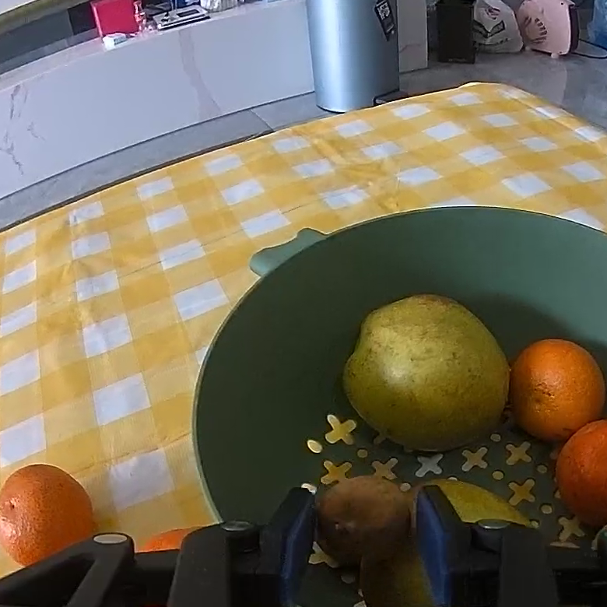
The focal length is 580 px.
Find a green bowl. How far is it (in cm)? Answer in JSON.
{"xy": [275, 420], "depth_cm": 22.8}
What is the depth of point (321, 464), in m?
0.256
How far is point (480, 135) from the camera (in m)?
0.476
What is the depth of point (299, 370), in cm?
24.2
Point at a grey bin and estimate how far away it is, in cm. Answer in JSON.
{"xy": [352, 2], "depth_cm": 129.1}
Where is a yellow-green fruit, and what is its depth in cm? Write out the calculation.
Position in the image: (426, 374)
Edges: (356, 343), (504, 405)
Apparent span = sqrt((504 - 356)^2 + (405 - 343)^2) = 160 px
Real span ≈ 6.5 cm
Depth = focal length * real span / apparent span = 580 * 6.5 / 160 = 23.6 cm
